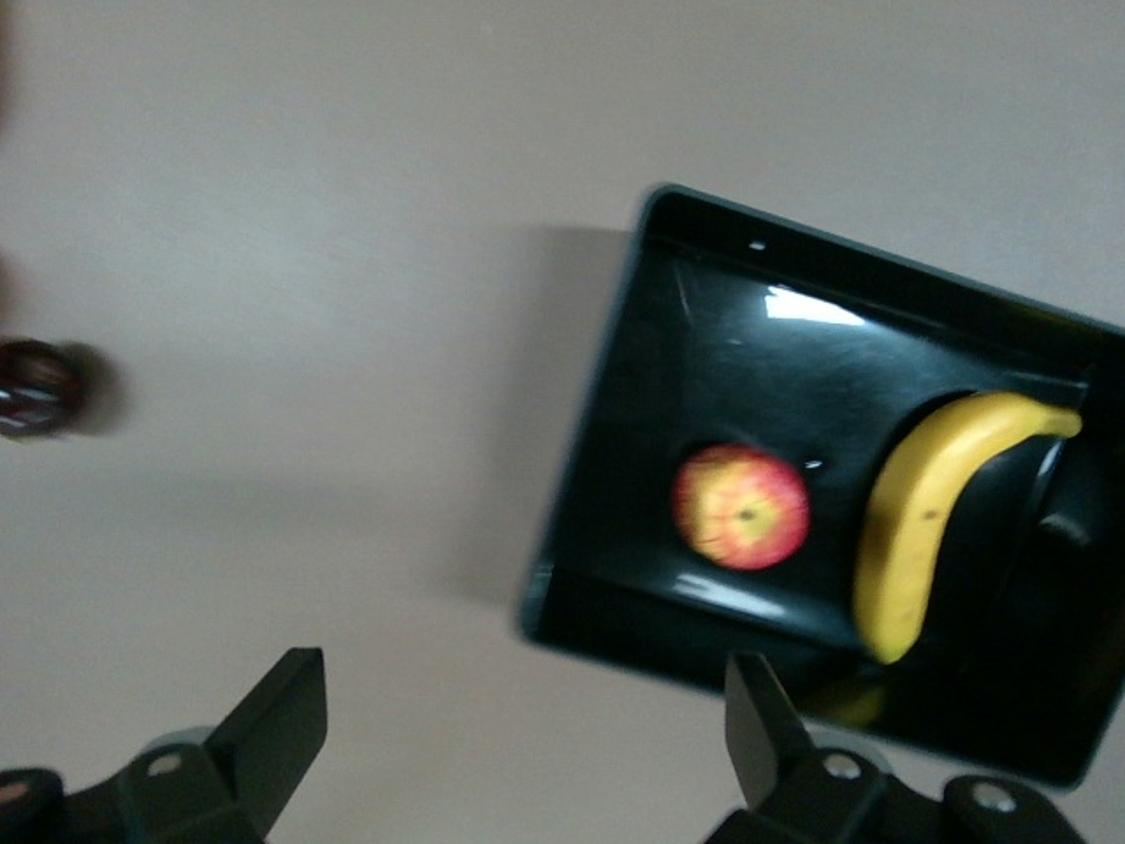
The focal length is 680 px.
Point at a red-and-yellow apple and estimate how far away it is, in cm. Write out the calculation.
Pixel: (740, 500)
Edges: (674, 506), (807, 506)
Size in the image = 807 - 674 = 133 px
True size ≈ 7.5 cm
Depth = focal length * true size / size in the image = 680 * 7.5 / 133 = 38.3 cm
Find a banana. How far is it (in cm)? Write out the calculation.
Pixel: (923, 475)
Edges: (852, 612), (1020, 396)
Size in the image = sqrt((1020 - 852)^2 + (612 - 396)^2) = 274 px
True size ≈ 16.7 cm
Depth = focal length * true size / size in the image = 680 * 16.7 / 274 = 41.4 cm
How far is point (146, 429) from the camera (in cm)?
44.2
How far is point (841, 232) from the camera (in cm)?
41.8
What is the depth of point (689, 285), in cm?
42.3
